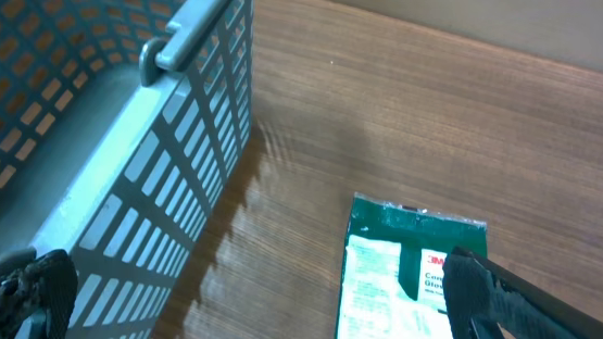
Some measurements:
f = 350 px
Work out how far the gripper fingertips are from the basket seen at [82, 127]. Roughly is fine.
42 centimetres
